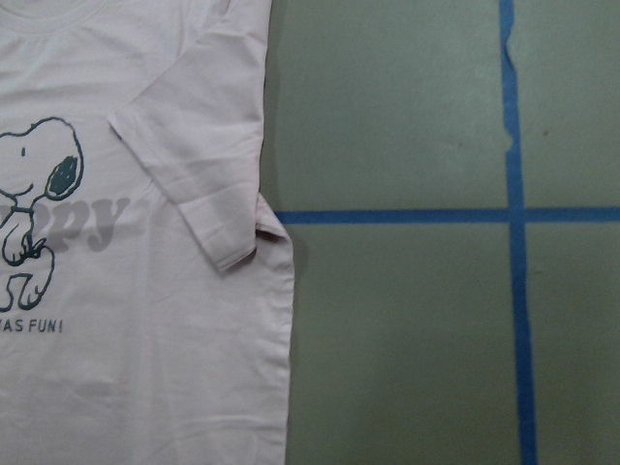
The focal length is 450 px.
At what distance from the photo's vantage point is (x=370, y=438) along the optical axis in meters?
0.288

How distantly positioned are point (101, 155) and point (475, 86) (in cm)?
30.4

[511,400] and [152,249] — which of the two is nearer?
[511,400]

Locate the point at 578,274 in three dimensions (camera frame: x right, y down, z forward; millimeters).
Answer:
(167, 27, 279)

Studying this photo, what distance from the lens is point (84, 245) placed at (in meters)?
0.365

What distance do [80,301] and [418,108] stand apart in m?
0.299

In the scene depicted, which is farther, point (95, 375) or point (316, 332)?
point (95, 375)

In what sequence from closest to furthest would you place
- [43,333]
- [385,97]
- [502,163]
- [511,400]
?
[511,400]
[502,163]
[385,97]
[43,333]

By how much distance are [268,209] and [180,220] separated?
0.238 feet

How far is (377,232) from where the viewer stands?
314 millimetres

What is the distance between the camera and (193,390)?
1.054ft

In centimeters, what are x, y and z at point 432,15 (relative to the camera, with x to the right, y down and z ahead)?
(9.1, -16.2, 33.7)

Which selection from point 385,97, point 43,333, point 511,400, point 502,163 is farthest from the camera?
point 43,333

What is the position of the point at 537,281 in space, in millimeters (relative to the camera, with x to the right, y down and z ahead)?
(143, 32, 284)

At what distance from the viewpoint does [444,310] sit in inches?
11.53

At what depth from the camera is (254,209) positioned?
0.338m

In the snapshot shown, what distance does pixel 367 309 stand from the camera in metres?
0.305

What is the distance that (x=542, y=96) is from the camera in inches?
12.06

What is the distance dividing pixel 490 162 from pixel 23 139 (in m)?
0.396

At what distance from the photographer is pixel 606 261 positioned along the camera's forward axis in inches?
10.89

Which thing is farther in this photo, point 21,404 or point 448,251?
point 21,404

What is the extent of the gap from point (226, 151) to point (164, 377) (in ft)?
0.579

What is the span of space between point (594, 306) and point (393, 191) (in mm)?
143
